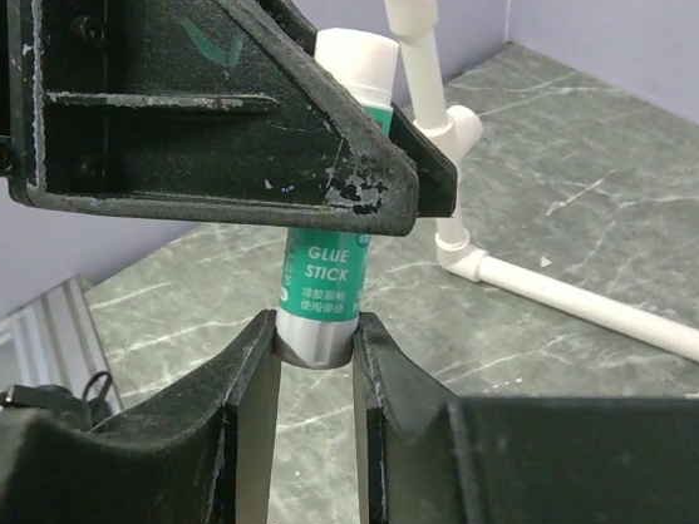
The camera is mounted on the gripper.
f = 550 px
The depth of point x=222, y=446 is 7.7 centimeters.
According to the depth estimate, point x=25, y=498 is 3.5 centimeters from the camera.
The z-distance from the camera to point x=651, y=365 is 46.8 centimeters.
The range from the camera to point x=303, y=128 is 10.7 centimeters.
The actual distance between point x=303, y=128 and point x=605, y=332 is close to 46.6 centimeters.
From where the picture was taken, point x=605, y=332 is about 49.5 centimeters away.
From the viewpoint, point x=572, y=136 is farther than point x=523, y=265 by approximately 10.3 centimeters.
